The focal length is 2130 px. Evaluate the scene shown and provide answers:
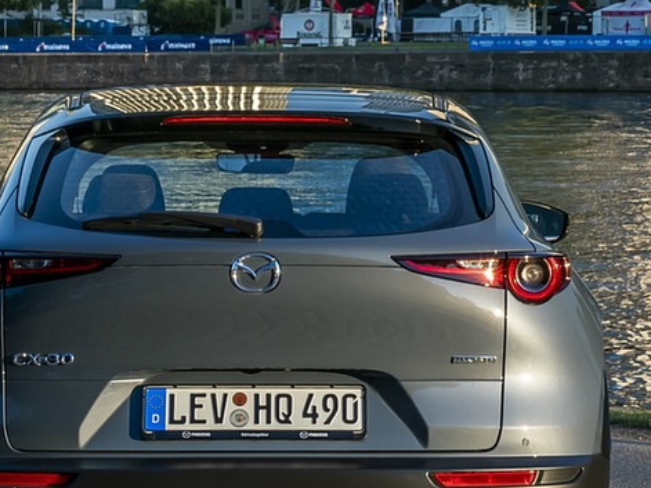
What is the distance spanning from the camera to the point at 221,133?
5.21 m

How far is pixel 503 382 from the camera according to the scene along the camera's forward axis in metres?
4.95

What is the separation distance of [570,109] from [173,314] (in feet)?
219

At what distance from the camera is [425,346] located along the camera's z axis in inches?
194

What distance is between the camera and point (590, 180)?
41297 millimetres

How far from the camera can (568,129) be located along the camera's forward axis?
198 ft

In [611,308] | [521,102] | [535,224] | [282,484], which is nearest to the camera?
[282,484]

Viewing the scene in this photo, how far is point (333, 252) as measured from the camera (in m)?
4.97

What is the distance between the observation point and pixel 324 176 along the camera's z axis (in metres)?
5.46

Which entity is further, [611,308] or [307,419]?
[611,308]

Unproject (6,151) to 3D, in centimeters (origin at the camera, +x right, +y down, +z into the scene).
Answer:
(-765, -221, 5132)

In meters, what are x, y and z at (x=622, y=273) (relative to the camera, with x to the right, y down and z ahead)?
(3.39, 0.33, 24.25)

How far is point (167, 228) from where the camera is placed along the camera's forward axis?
504 centimetres

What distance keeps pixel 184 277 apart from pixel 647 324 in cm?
1437

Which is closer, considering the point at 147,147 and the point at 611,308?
the point at 147,147

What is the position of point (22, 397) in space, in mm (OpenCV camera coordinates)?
(-702, 356, 4939)

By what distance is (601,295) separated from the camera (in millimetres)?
21686

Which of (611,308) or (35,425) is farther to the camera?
(611,308)

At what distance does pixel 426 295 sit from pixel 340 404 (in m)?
0.32

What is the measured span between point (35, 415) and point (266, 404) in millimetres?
536

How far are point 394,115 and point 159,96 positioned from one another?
678 mm

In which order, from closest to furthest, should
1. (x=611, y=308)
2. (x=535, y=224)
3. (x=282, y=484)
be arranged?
(x=282, y=484), (x=535, y=224), (x=611, y=308)

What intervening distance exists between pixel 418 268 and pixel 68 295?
0.82 metres
